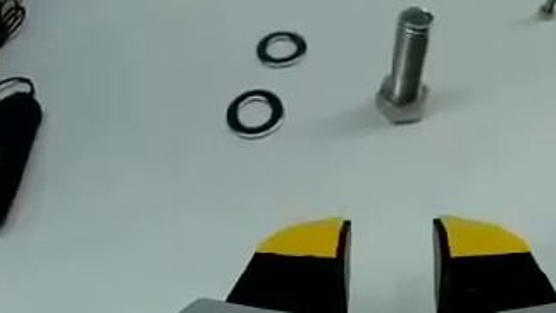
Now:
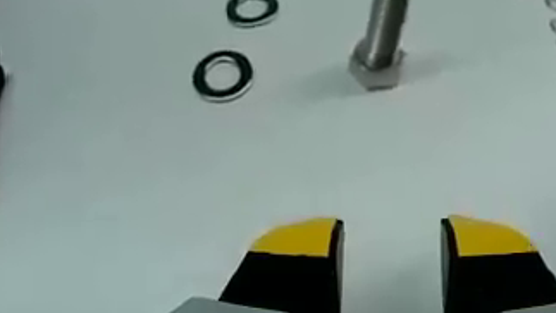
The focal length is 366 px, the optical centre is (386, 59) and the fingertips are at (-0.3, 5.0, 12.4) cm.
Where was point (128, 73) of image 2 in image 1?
[162, 111]
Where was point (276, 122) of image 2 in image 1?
[307, 157]
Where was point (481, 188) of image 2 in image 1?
[504, 211]
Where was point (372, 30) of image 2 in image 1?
[396, 67]
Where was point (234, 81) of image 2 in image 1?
[266, 118]
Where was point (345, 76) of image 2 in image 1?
[372, 112]
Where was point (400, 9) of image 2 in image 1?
[421, 47]
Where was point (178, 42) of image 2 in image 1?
[209, 82]
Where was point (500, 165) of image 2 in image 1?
[522, 191]
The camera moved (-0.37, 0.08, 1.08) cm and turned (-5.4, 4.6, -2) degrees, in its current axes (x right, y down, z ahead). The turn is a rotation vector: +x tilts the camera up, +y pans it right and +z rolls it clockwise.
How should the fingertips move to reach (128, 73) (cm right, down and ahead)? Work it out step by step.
In image 1: (162, 111)
Lens distortion: too large to triangulate
Depth by eye ≈ 18.1 cm
Right of the camera ≈ -15.7 cm
Down from the camera ≈ 0.8 cm
From the fingertips = (right, down, depth) − fingertips = (-15.7, 0.8, 18.1) − (-0.3, 5.0, 12.4) = (-15.4, -4.2, 5.7) cm
Between the fingers? no
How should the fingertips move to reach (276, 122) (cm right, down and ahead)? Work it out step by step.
In image 1: (307, 157)
Lens distortion: small
With the camera's turn undone = (307, 157) rotated by (5.4, -4.6, 2) degrees = (275, 119)
Shift in y = 119 − 122 = -3 px, too small to triangulate
Depth by eye ≈ 18.3 cm
Right of the camera ≈ -5.8 cm
Down from the camera ≈ 3.3 cm
From the fingertips = (right, down, depth) − fingertips = (-5.8, 3.3, 18.3) − (-0.3, 5.0, 12.4) = (-5.5, -1.7, 5.9) cm
Between the fingers? no
